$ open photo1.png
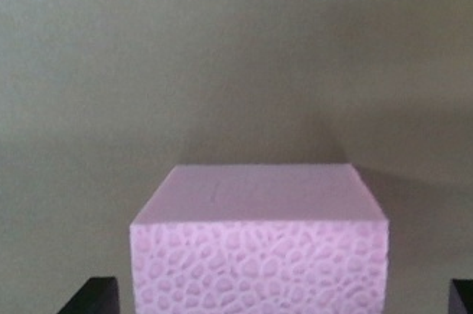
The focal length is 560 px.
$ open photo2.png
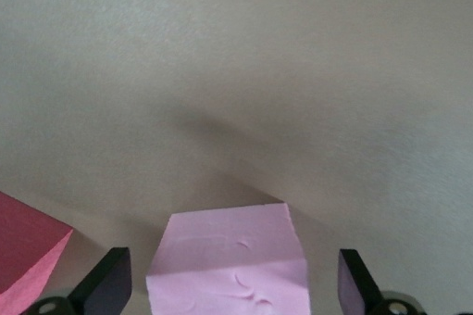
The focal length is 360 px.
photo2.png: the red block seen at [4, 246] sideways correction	10.4 cm to the left
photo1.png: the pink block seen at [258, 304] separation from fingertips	4.2 cm
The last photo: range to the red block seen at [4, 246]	16.0 cm
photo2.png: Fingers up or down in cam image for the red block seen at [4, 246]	up
